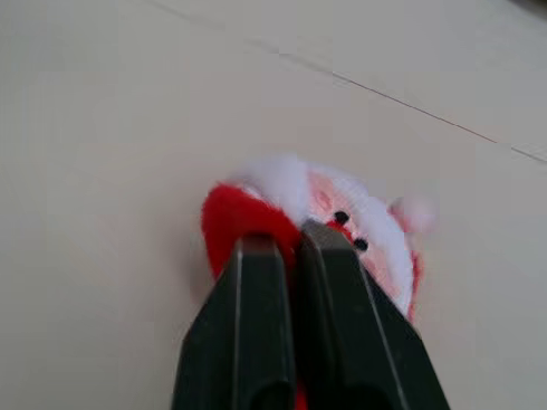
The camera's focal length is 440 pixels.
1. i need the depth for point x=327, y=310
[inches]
Roughly 2.6 in.
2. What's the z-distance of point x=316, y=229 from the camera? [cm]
About 9.1 cm from the camera.
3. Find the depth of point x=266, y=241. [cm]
Somewhere near 8.4 cm.
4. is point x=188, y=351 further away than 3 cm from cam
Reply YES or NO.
YES
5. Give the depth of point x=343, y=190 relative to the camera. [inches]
Depth: 4.8 in.
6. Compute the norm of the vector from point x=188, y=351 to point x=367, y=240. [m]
Roughly 0.069 m.
